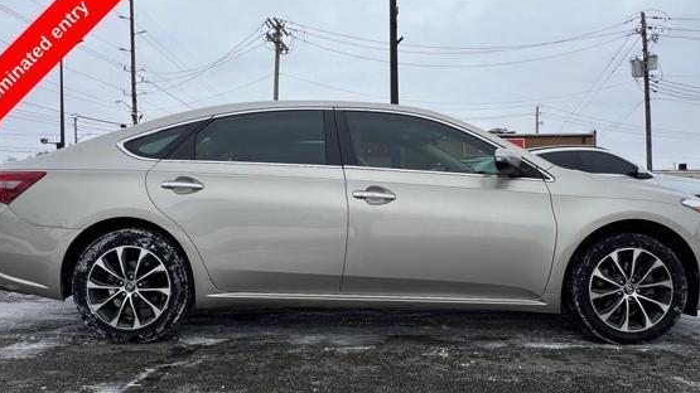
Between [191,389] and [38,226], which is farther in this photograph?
[38,226]

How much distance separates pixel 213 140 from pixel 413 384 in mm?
1982

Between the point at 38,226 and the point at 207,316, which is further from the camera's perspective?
the point at 207,316

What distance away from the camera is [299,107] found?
372 cm

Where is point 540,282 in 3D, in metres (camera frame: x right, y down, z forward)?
(1.17, 0.53, 3.39)

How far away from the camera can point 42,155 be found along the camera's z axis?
370 centimetres

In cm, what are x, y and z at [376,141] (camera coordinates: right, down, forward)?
(17, -36, 360)

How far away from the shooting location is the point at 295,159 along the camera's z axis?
3.54m

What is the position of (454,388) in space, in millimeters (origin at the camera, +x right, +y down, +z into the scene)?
(515, 947, 2705)

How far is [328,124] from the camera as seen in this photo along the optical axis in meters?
3.65

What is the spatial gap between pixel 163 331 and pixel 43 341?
0.84 metres

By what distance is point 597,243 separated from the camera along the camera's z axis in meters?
3.42

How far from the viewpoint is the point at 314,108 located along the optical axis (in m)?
3.72

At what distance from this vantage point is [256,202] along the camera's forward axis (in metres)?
3.42

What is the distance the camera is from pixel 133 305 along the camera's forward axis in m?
3.41

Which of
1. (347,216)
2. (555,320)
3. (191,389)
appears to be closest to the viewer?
(191,389)

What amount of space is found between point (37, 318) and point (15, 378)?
148 cm

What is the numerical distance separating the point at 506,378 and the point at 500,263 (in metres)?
0.75

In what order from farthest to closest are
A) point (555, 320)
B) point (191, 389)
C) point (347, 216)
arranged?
1. point (555, 320)
2. point (347, 216)
3. point (191, 389)

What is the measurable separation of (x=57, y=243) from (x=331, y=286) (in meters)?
1.72

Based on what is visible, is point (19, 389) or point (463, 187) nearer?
point (19, 389)

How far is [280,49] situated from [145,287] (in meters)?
28.8

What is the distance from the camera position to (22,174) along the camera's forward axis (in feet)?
11.8
